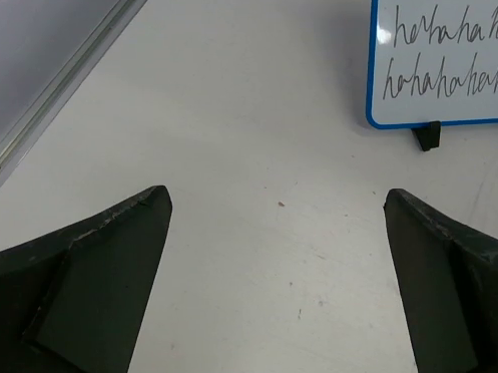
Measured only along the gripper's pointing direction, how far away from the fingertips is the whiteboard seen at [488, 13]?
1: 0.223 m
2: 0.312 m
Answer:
2
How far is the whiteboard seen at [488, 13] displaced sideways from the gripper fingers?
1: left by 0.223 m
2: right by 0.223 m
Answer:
2
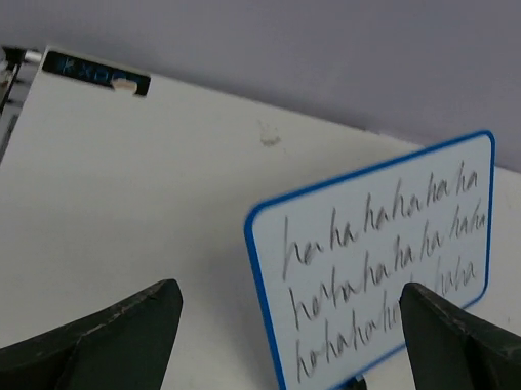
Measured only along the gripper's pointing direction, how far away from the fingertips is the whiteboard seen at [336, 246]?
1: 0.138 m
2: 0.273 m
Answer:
1
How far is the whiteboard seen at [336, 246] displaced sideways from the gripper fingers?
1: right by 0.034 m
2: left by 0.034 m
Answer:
1
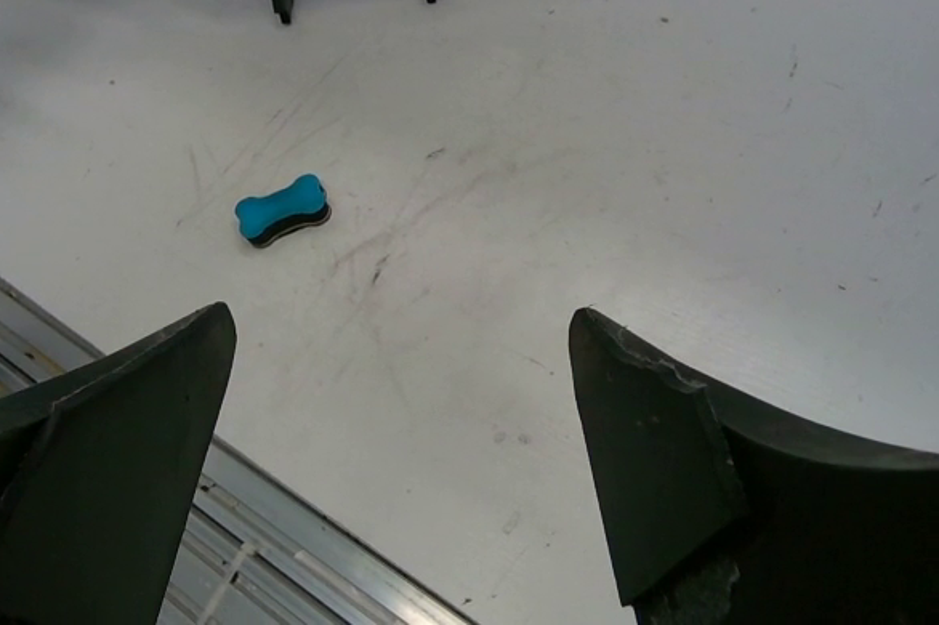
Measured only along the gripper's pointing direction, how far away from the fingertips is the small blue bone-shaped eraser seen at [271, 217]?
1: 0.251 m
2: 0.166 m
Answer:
1
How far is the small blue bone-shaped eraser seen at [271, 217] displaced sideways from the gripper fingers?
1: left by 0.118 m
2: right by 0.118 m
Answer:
1
